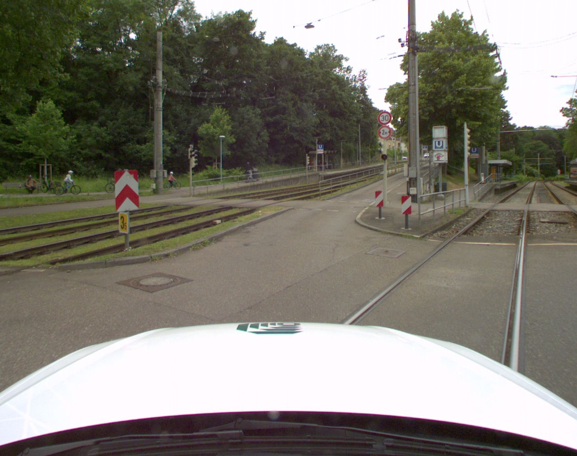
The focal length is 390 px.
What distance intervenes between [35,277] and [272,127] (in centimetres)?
4081

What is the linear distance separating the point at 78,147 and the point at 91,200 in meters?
18.7

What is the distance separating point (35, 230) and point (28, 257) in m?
4.63

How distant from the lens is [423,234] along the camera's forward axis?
1007 centimetres

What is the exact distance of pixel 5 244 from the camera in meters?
9.14

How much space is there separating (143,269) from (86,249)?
11.0 feet

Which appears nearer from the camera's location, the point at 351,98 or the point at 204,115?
the point at 204,115

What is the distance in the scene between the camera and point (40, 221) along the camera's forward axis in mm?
13002

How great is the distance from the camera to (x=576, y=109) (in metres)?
73.3

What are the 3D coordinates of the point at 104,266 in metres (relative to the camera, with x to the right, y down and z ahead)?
(-3.12, 0.63, 6.49)

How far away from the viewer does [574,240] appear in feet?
31.5

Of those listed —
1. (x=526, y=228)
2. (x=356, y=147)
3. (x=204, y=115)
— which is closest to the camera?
(x=526, y=228)

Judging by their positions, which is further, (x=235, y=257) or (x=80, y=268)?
(x=235, y=257)

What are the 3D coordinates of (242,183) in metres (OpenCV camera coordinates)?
(-4.15, -3.96, 33.80)

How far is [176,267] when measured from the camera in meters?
6.47

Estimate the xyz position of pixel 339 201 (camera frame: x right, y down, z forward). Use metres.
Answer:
(2.49, -1.41, 19.98)

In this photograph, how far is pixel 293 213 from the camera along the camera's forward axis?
1468 cm

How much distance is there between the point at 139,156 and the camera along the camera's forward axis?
37.3 m

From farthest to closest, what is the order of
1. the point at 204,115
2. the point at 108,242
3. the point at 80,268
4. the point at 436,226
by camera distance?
the point at 204,115
the point at 436,226
the point at 108,242
the point at 80,268

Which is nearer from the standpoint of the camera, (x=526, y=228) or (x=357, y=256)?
(x=357, y=256)

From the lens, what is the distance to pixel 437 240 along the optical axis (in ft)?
31.3

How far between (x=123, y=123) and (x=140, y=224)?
2844 cm

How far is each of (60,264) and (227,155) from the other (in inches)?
1339
